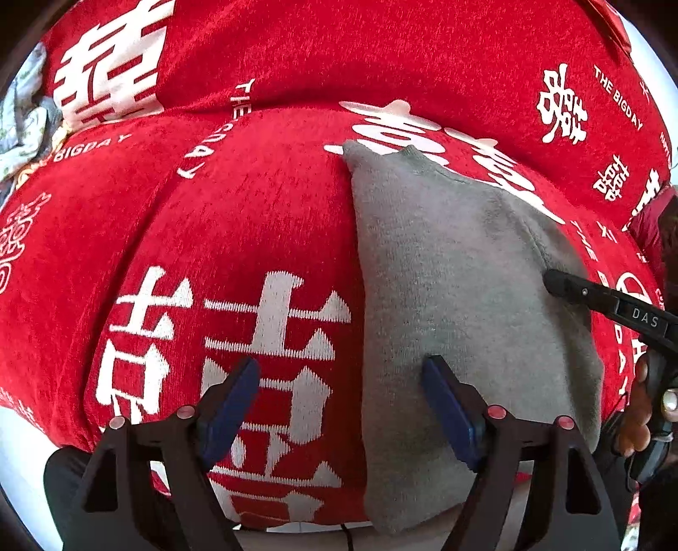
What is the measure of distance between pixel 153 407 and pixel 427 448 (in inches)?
6.63

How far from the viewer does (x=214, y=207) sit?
20.3cm

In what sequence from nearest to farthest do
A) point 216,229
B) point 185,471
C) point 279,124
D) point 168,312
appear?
point 185,471 < point 168,312 < point 216,229 < point 279,124

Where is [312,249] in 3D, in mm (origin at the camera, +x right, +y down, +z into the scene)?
(-21, -29, 186)

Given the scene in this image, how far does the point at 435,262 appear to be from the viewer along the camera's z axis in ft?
0.47

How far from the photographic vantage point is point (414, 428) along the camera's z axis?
0.10 metres

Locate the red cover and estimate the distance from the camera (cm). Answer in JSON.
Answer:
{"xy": [254, 221], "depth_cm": 19.5}

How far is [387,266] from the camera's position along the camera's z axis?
146 millimetres

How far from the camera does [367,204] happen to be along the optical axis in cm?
17.8

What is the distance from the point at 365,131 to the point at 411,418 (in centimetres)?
34.7

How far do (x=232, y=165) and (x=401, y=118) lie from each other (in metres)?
0.30

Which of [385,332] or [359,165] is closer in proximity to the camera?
[385,332]

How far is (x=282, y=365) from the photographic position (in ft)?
0.49

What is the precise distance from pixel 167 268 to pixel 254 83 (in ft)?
1.05

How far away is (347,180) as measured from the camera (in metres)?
0.23

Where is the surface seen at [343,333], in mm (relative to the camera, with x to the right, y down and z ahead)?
(1, 28, 161)

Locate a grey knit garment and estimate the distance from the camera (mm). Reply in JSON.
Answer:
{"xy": [458, 305], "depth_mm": 131}

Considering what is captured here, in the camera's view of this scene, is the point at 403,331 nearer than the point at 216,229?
Yes

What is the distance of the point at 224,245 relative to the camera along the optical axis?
181mm
